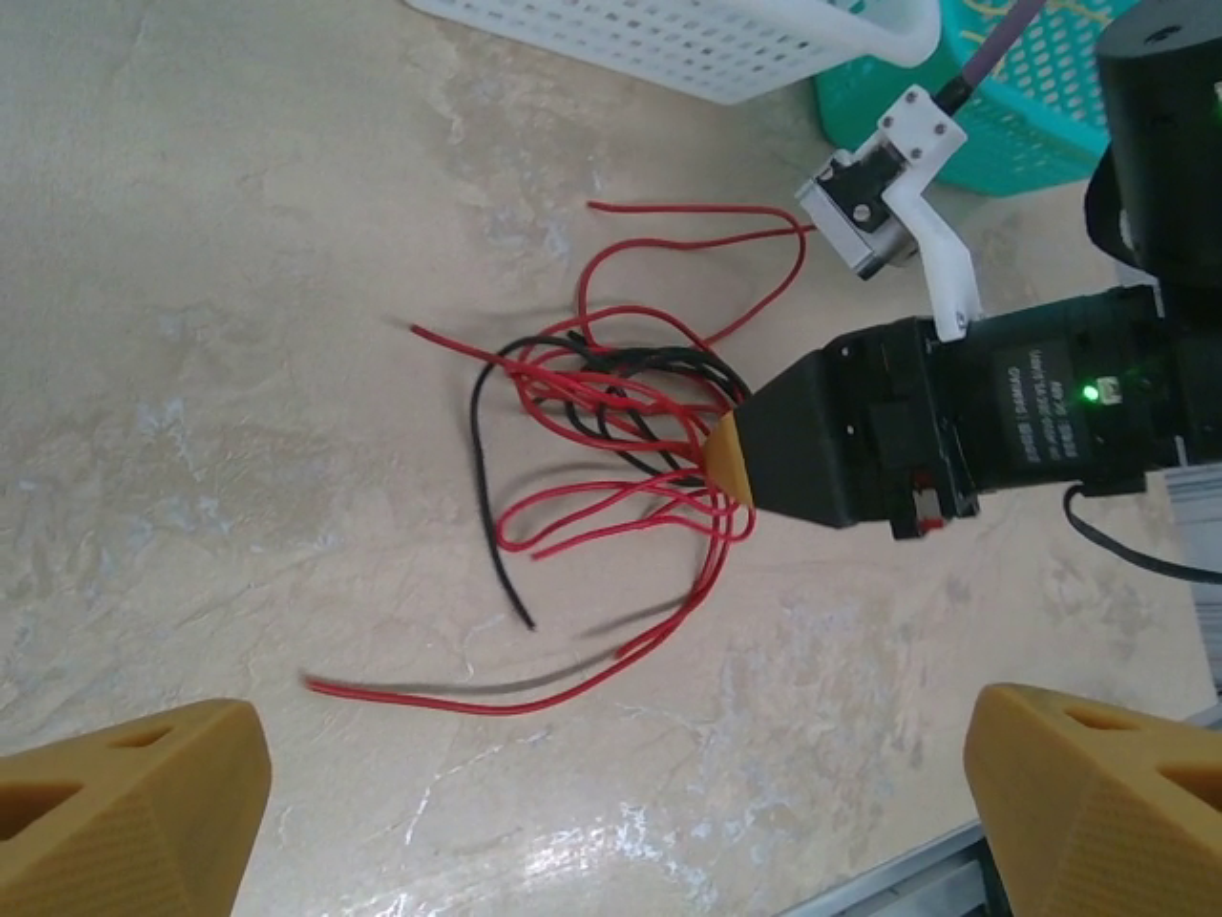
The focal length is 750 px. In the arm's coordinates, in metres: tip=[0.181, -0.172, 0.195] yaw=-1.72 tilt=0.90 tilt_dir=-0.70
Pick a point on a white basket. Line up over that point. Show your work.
White basket: pixel (722, 52)
Going straight down, the gripper lands at: (300, 683)
Offset right in the picture ≈ 0.147 m
Offset up in the picture ≈ 0.285 m
Picture right, in the arm's axes = (cos(yaw), sin(yaw)) = (cos(-1.72), sin(-1.72)) = (-0.149, -0.989)
Picture up, in the arm's axes = (-sin(yaw), cos(yaw)) = (0.989, -0.149)
Move = offset right · picture right + offset up · picture up = 0.147 · (-0.149, -0.989) + 0.285 · (0.989, -0.149) = (0.260, -0.188) m
New position = tip + move = (0.181, -0.172) + (0.260, -0.188) = (0.441, -0.360) m
Length of the move = √(0.260² + (-0.188)²) = 0.321 m
Already lined up (within 0.02 m)? 0.321 ≥ 0.02, so no
